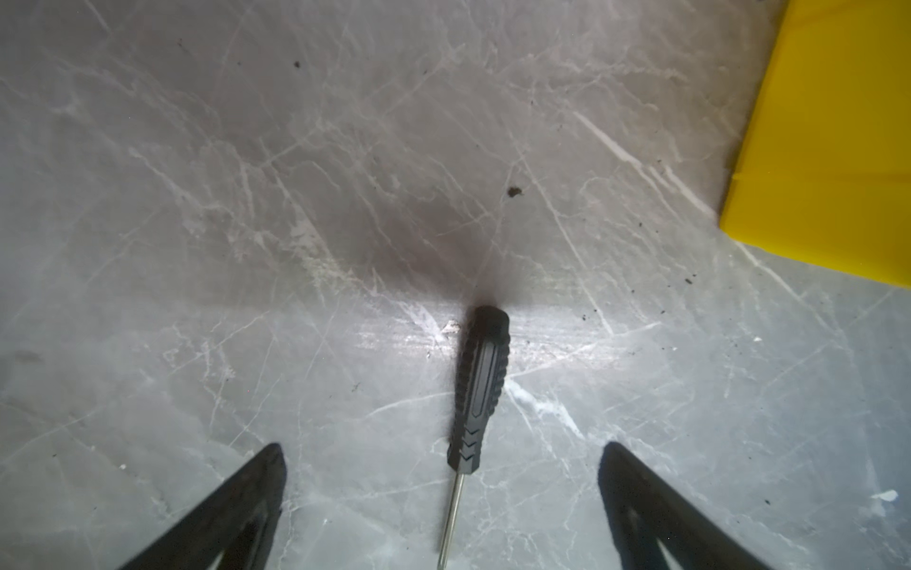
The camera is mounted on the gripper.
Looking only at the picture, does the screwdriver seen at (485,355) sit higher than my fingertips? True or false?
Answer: True.
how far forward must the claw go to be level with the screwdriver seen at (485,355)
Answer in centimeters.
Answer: 3.9 centimeters from the fingertips.
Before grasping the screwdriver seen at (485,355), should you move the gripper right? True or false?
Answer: true
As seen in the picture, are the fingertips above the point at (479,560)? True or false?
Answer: True.
